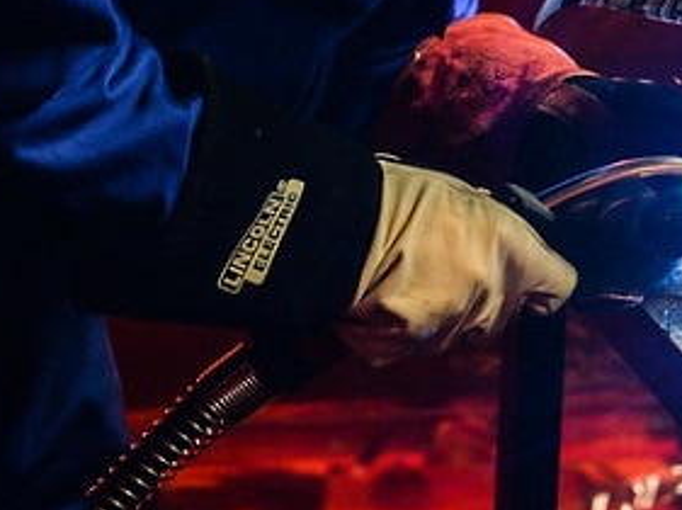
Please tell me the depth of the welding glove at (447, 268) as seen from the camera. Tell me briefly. The z-distance from the camera to the welding glove at (447, 268) is 50.1in.
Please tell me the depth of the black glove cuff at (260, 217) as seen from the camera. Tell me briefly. The z-distance from the camera to the black glove cuff at (260, 217) is 47.8in.
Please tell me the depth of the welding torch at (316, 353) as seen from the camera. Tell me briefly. The z-distance from the camera to the welding torch at (316, 353) is 51.4in.
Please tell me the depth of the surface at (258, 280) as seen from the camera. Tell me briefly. The z-distance from the camera to the surface at (258, 280) is 47.7in.
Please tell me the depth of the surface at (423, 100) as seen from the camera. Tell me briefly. The z-distance from the camera to the surface at (423, 100) is 59.5in.
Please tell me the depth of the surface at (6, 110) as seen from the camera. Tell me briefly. The z-distance from the camera to the surface at (6, 110) is 43.6in.
